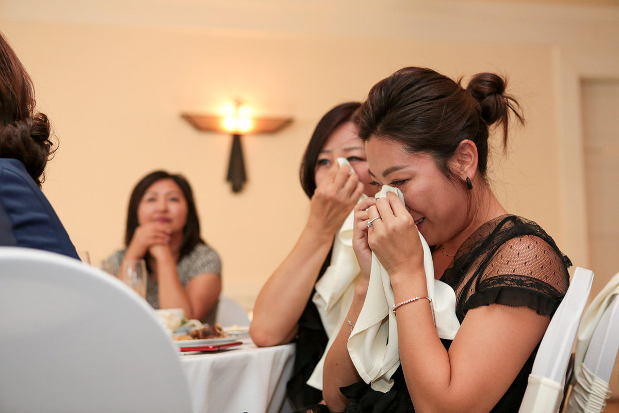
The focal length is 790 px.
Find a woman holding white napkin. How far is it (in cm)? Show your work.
Position in the image: (313, 248)
Edge pixels: (291, 399), (351, 102)
Apparent span = sqrt((351 - 291)^2 + (399 - 102)^2) = 303 px
Physical span: about 52.3 cm
Depth = focal length * physical span / apparent span = 790 * 52.3 / 303 = 136.4 cm
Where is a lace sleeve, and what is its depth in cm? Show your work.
Position in the image: (522, 276)
Edge pixels: (471, 289), (565, 268)
Apparent span = sqrt((565 - 471)^2 + (289 - 268)^2) = 96 px
Physical span: about 12.8 cm
Depth = focal length * physical span / apparent span = 790 * 12.8 / 96 = 105.3 cm
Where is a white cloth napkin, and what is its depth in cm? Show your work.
Position in the image: (336, 288)
Edge pixels: (318, 388), (349, 163)
Apparent span = sqrt((349 - 318)^2 + (388 - 163)^2) = 227 px
Physical span: about 38.1 cm
Depth = focal length * physical span / apparent span = 790 * 38.1 / 227 = 132.6 cm
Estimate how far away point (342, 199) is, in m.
1.37
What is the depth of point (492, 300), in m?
1.03
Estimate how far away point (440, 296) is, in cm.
110.9
